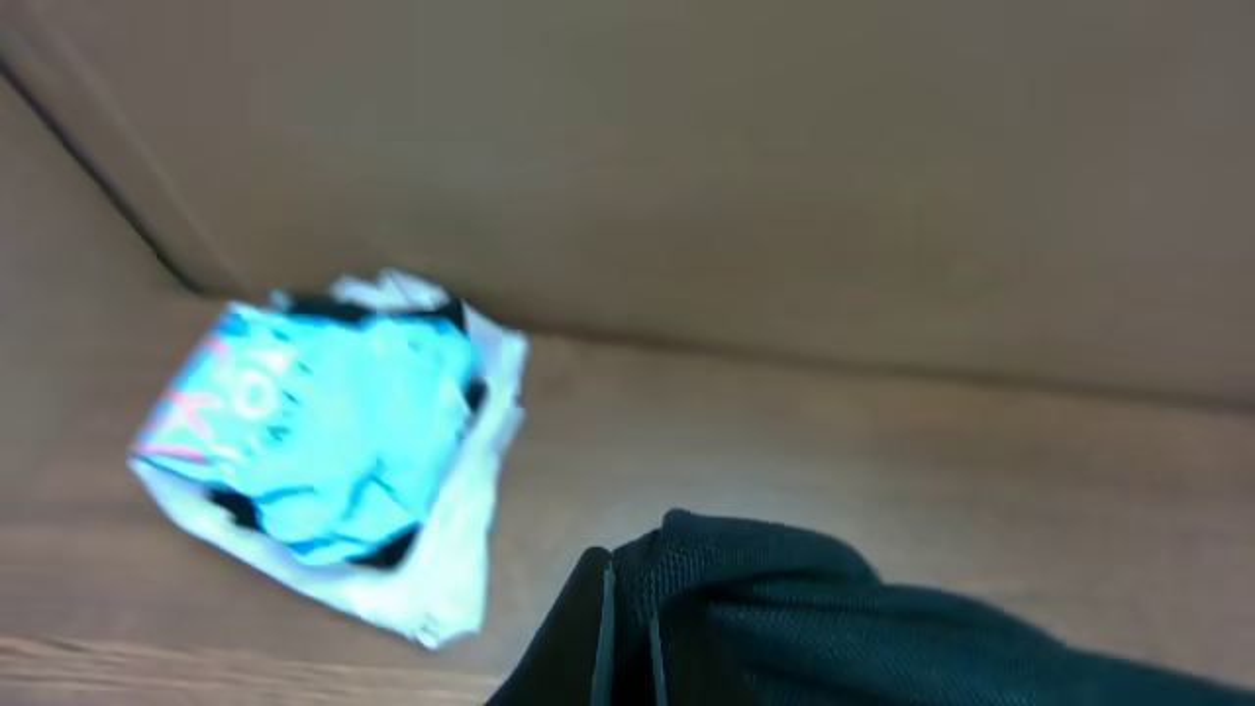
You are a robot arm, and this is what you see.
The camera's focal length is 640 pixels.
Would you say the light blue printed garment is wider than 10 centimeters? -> Yep
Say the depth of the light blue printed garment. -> Around 48.9 centimeters
